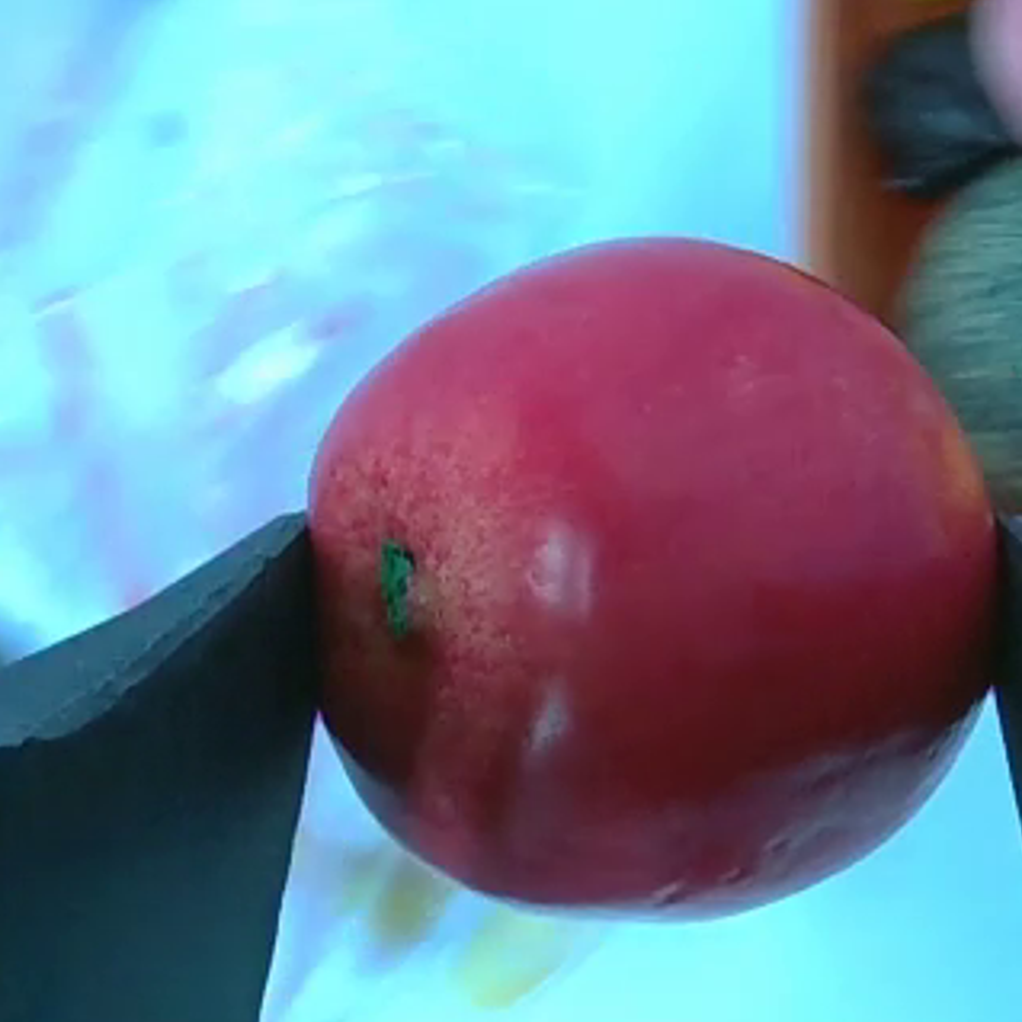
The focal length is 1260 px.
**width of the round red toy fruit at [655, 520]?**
around 6.7 cm

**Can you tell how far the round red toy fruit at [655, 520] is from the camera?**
around 10.9 cm

